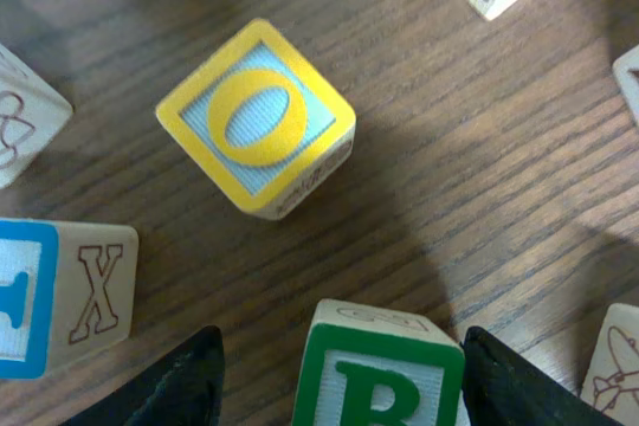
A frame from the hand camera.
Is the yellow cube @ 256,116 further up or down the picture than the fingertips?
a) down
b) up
b) up
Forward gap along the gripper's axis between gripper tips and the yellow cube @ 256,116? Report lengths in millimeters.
6 millimeters.
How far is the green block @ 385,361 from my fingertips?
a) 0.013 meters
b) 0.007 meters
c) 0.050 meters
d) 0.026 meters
d) 0.026 meters
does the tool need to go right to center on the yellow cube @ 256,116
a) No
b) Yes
a) No
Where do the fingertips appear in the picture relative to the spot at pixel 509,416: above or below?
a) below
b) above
b) above
